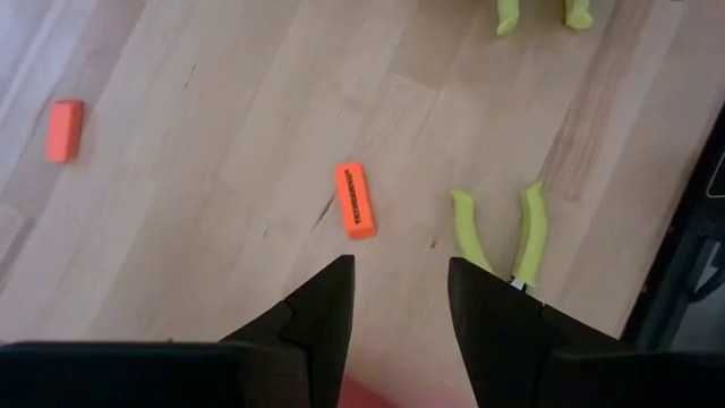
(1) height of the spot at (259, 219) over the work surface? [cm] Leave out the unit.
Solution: 0.0
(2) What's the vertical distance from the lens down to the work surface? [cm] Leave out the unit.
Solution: 28.6
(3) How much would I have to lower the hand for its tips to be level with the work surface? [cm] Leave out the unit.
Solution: 17.5
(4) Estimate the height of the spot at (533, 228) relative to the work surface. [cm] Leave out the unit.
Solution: 1.9
